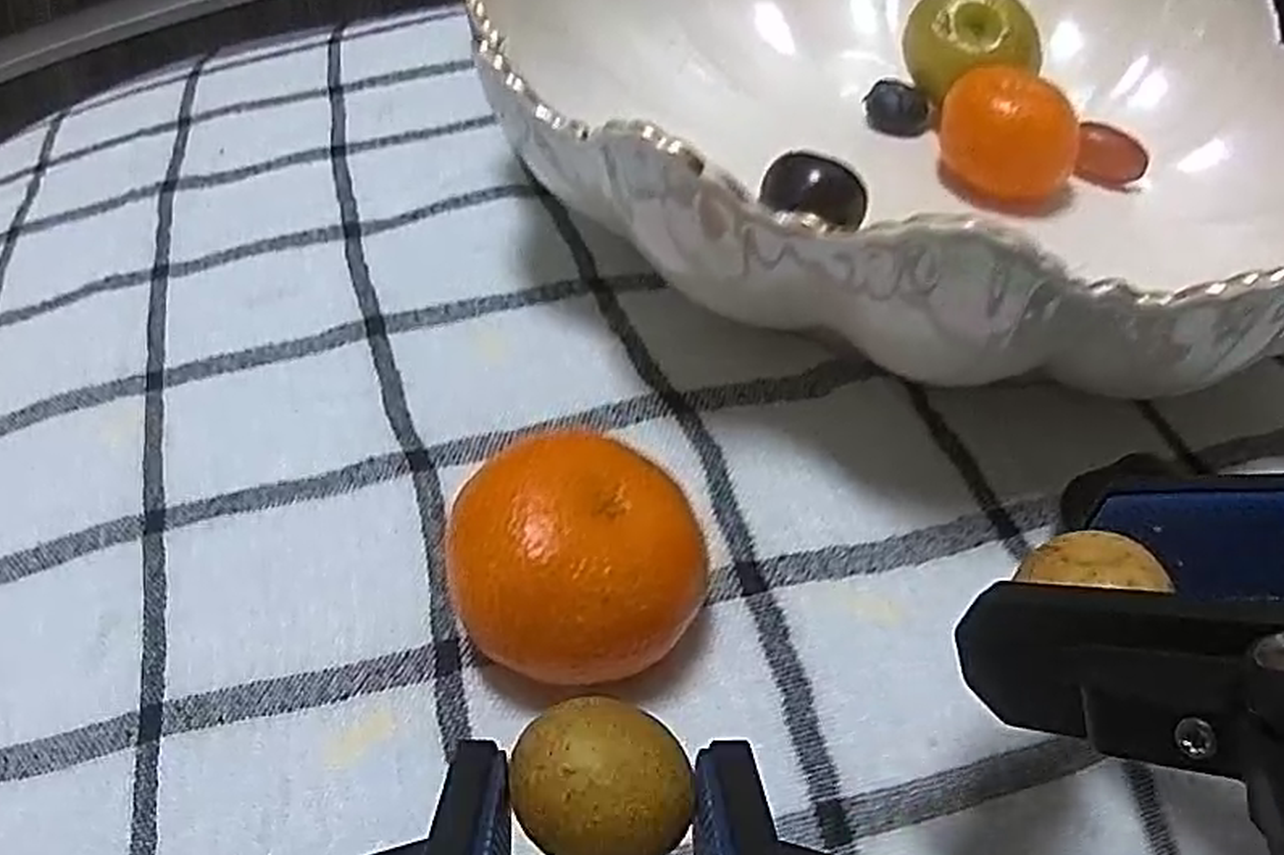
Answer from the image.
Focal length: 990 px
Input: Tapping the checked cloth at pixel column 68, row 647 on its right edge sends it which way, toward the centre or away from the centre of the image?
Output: away from the centre
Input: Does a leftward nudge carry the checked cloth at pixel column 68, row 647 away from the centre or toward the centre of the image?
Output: away from the centre
